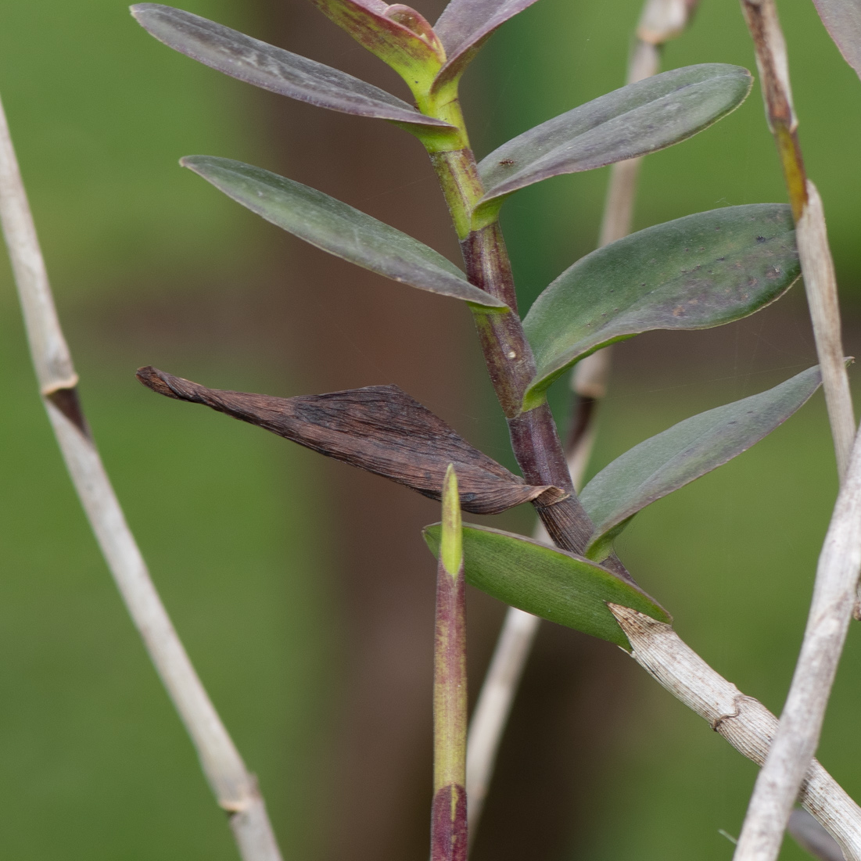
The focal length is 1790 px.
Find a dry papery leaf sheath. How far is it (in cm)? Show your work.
Pixel: (370, 436)
Edges: (140, 371), (564, 496)
Apparent span = sqrt((564 - 140)**2 + (496 - 371)**2) = 442 px
Actual span ~ 6.1 cm
Distance from the camera = focal length * actual span / apparent span = 1790 * 6.1 / 442 = 24.7 cm
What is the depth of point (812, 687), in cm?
22.5
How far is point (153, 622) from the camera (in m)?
0.325
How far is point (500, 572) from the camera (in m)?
0.246
